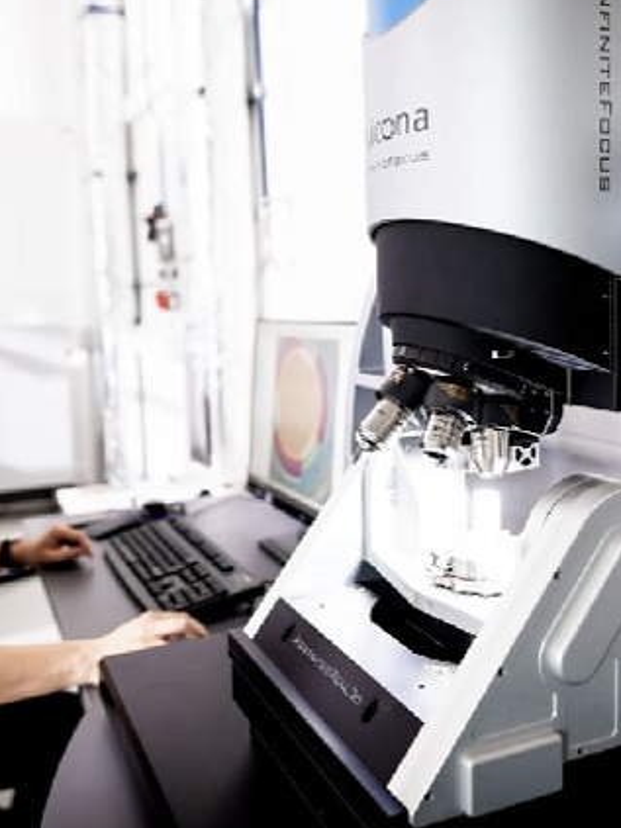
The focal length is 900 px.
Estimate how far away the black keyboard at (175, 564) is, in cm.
143.9
